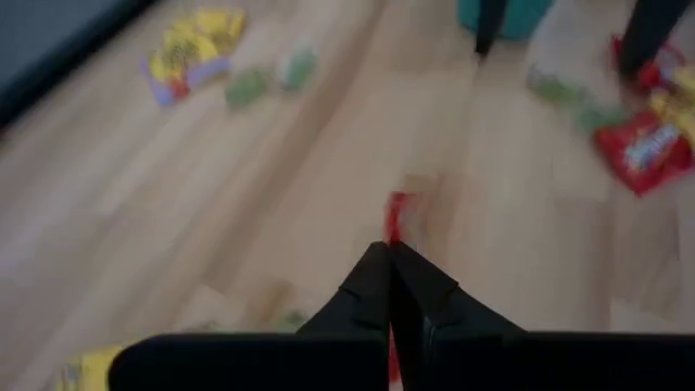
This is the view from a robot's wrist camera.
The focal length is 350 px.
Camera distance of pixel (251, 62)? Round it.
37 cm.
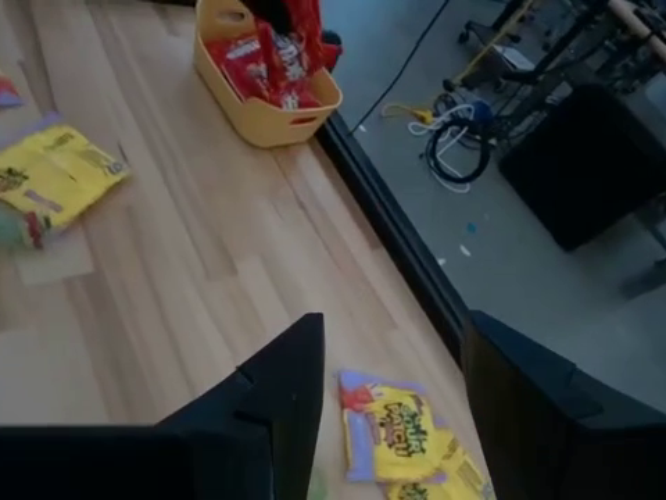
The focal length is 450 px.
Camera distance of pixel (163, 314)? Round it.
31 cm.
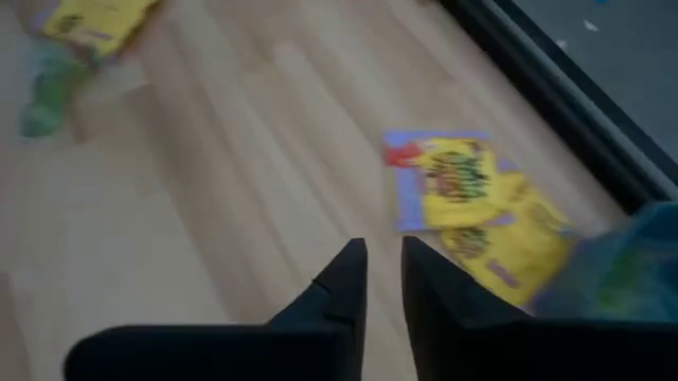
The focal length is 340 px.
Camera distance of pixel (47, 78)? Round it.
25 cm.
